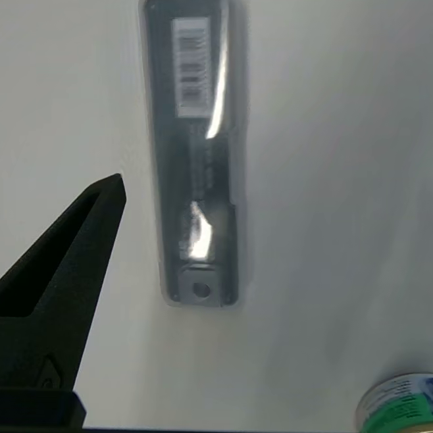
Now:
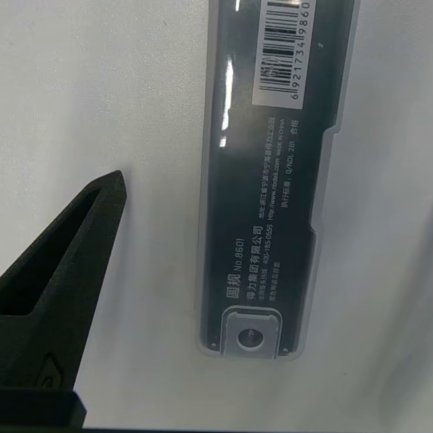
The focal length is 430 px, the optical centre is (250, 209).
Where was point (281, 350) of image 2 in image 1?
[225, 299]
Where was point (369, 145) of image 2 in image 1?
[278, 139]
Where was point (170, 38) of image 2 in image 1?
[128, 77]
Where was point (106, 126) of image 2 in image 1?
[93, 142]
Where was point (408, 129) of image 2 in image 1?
[305, 126]
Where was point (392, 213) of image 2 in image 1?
[304, 191]
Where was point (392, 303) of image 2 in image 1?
[316, 264]
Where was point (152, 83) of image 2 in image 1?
[120, 109]
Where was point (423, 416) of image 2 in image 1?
[359, 361]
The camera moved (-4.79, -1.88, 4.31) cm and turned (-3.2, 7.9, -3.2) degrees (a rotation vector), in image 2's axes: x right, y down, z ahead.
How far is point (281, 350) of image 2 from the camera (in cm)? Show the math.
In image 1: (225, 299)
Lens distortion: small
With the camera's turn undone = (225, 299) rotated by (3.2, -7.9, 3.2) degrees = (161, 272)
Disparity in x = 161 − 281 = -120 px
Pixels from centre = 161 − 250 = -89 px
Depth = (focal length × move right − pixels from centre × move ahead) ÷ disparity = (430 × (-4.79) − (-89) × 4.31) ÷ (-120) = (-2059.7 − (-383.59)) ÷ (-120) = -1676.11 ÷ (-120) = 14.0 cm
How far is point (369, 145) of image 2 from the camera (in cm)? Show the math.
In image 1: (278, 139)
Lens distortion: small
With the camera's turn undone = (278, 139) rotated by (3.2, -7.9, 3.2) degrees = (223, 114)
Disparity in x = 223 − 369 = -146 px
Pixels from centre = 223 − 250 = -27 px
Depth = (focal length × move right − pixels from centre × move ahead) ÷ disparity = (430 × (-4.79) − (-27) × 4.31) ÷ (-146) = (-2059.7 − (-116.37)) ÷ (-146) = -1943.33 ÷ (-146) = 13.3 cm
